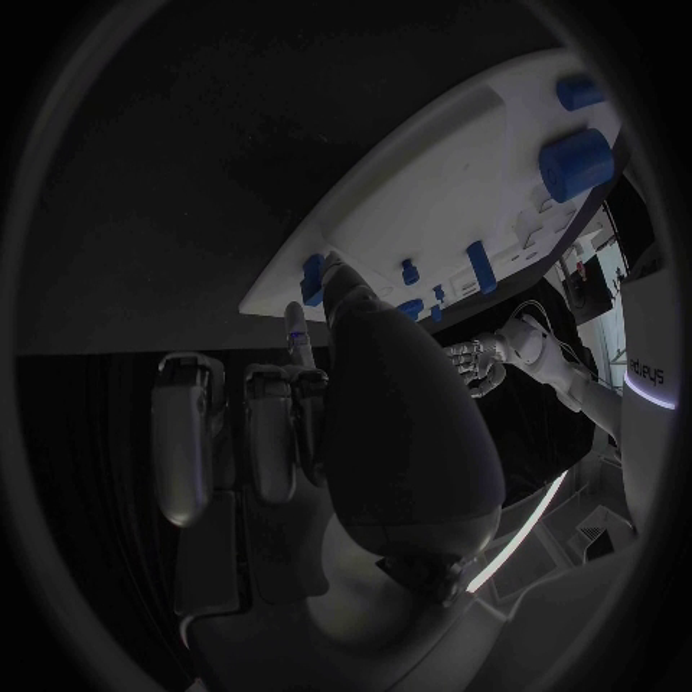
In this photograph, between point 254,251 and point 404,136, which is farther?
point 254,251

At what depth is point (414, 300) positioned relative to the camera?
0.935 feet

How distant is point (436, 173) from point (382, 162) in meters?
0.03

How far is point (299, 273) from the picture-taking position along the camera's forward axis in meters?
0.15

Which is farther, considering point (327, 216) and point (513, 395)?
point (513, 395)

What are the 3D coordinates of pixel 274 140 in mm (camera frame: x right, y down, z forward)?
(-30, -75, 67)

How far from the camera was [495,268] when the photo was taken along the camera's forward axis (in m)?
0.23

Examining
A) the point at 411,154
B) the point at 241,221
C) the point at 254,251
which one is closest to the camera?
the point at 411,154

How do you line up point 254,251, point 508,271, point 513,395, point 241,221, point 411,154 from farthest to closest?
point 513,395, point 508,271, point 254,251, point 241,221, point 411,154

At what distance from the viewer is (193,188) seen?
0.07 metres

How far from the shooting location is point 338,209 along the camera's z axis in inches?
3.88

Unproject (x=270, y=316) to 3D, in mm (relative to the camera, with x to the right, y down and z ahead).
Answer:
(-83, -28, 219)

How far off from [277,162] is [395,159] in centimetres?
5.8

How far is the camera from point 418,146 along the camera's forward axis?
69mm

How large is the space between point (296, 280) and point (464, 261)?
170mm

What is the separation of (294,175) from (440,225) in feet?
0.33

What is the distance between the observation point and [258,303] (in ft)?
0.56

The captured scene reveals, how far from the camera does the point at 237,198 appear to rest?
8.5 centimetres

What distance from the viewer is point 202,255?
0.354 ft

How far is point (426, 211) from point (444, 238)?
1.63 inches

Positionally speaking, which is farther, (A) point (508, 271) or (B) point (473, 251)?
(A) point (508, 271)

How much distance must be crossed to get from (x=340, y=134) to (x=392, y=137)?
27 millimetres

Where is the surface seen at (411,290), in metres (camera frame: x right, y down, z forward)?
(0.096, -0.060, 0.248)
